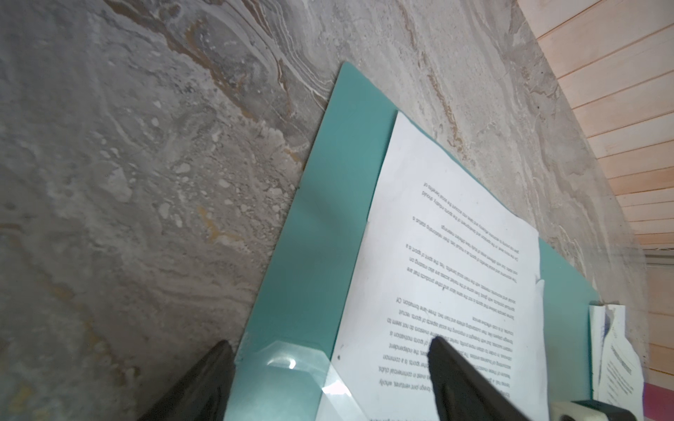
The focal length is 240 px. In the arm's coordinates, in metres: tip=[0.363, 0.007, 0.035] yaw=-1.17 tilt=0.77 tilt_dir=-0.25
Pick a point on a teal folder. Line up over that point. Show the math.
Teal folder: pixel (296, 314)
Going straight down, the gripper lands at: (301, 335)
Error right in the image ≈ -0.002 m
Error up in the image ≈ 0.010 m
Image right, in the arm's axes = (cos(yaw), sin(yaw)) = (cos(-1.17), sin(-1.17)) = (0.390, -0.921)
Image up, in the arm's axes = (-sin(yaw), cos(yaw)) = (0.921, 0.390)
Move = error right × image right + error up × image up = -0.002 × (0.390, -0.921) + 0.010 × (0.921, 0.390) = (0.008, 0.006) m
Goal = tip + move = (0.363, 0.007) + (0.008, 0.006) = (0.371, 0.013) m
Length of the move = √(0.008² + 0.006²) = 0.010 m
Lined up already (within 0.02 m)? 0.010 < 0.02, so yes
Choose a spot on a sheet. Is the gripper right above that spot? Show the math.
Sheet: pixel (445, 272)
Going straight down, the gripper lands at: (301, 335)
Error right in the image ≈ 0.115 m
Error up in the image ≈ 0.022 m
Image right, in the arm's axes = (cos(yaw), sin(yaw)) = (cos(-1.17), sin(-1.17)) = (0.390, -0.921)
Image up, in the arm's axes = (-sin(yaw), cos(yaw)) = (0.921, 0.390)
Move = error right × image right + error up × image up = 0.115 × (0.390, -0.921) + 0.022 × (0.921, 0.390) = (0.065, -0.097) m
Goal = tip + move = (0.363, 0.007) + (0.065, -0.097) = (0.428, -0.090) m
Length of the move = √(0.065² + (-0.097)²) = 0.117 m
Lined up (within 0.02 m)? 0.117 ≥ 0.02, so no
